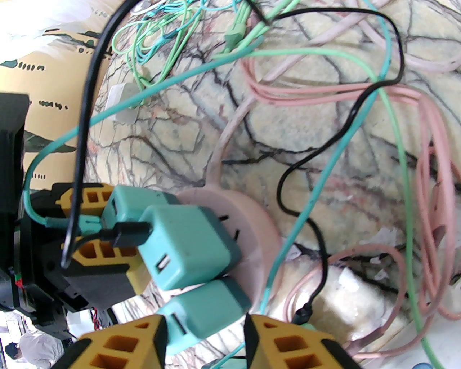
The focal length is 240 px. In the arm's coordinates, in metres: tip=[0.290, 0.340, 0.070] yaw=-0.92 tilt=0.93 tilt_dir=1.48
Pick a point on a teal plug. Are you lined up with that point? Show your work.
Teal plug: at (196, 314)
Going straight down, the gripper lands at: (271, 281)
Gap right in the picture: about -0.010 m
Gap up in the picture: about -0.007 m
Picture right, in the arm's axes = (cos(yaw), sin(yaw)) = (cos(-0.92), sin(-0.92)) = (0.606, -0.796)
Picture up, in the arm's axes = (-sin(yaw), cos(yaw)) = (0.796, 0.606)
Move = gap right * picture right + gap up * picture up = -0.010 * (0.606, -0.796) + (-0.007) * (0.796, 0.606) = (-0.012, 0.004) m
New position = tip + move = (0.290, 0.340) + (-0.012, 0.004) = (0.278, 0.344) m
Length of the move = sqrt((-0.012)^2 + 0.004^2) = 0.013 m
Lined up (within 0.02 m)? 0.013 < 0.02, so yes
